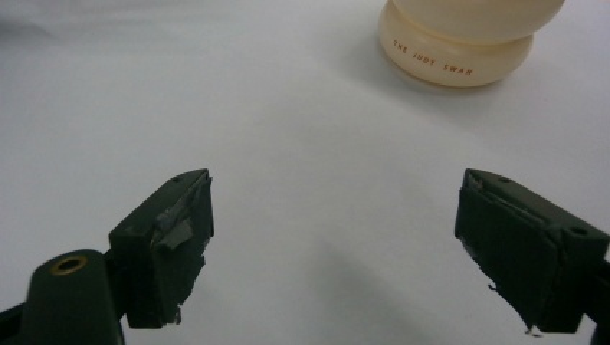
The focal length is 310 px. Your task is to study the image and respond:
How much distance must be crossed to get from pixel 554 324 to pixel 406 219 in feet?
0.300

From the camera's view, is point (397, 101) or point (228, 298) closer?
point (228, 298)

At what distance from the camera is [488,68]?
7.45 inches

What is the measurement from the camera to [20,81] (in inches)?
8.50

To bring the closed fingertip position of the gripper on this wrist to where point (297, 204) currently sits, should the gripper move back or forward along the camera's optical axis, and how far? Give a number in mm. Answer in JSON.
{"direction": "forward", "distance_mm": 49}

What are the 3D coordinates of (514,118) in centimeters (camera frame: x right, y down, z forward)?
(13.4, -3.5, 19.7)

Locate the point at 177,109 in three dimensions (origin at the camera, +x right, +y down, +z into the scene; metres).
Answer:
(-0.081, -0.041, 0.200)

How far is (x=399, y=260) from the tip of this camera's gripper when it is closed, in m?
0.059

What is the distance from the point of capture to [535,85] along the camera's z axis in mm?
214

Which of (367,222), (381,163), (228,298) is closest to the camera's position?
(228,298)

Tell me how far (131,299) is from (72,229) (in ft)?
0.382

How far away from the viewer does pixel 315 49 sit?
0.237m

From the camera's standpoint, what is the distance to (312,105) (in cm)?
20.2

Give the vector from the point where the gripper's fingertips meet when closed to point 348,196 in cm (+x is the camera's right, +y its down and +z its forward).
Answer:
(1.5, 0.4, 5.2)

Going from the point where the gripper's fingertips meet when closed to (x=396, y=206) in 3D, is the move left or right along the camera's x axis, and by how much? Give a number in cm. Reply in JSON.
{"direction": "right", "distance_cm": 3.9}

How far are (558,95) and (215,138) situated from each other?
0.750 ft

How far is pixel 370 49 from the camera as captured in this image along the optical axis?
237 mm

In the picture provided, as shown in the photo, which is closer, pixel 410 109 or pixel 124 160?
pixel 124 160

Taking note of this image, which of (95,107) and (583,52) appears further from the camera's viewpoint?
(583,52)

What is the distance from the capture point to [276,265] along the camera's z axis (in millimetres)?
144

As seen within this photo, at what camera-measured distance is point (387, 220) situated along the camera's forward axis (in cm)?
15.7

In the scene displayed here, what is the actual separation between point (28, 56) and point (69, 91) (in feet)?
0.198

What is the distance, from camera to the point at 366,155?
179 millimetres

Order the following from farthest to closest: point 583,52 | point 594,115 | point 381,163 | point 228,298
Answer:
point 583,52, point 594,115, point 381,163, point 228,298

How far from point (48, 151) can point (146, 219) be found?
0.531ft

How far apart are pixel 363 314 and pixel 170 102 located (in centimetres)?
17.0

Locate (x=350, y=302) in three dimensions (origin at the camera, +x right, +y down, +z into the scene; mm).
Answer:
(20, 56, 135)
